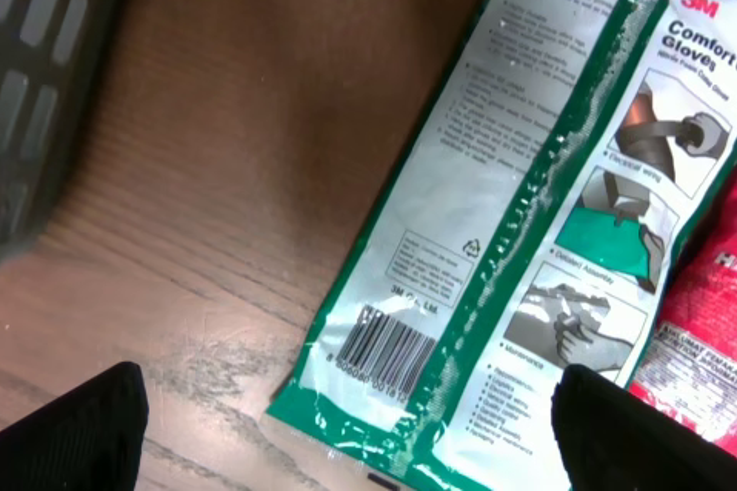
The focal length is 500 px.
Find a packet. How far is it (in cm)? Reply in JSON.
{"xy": [628, 51], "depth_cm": 21.5}
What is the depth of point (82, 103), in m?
0.220
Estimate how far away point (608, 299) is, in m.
0.215
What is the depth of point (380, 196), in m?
0.232
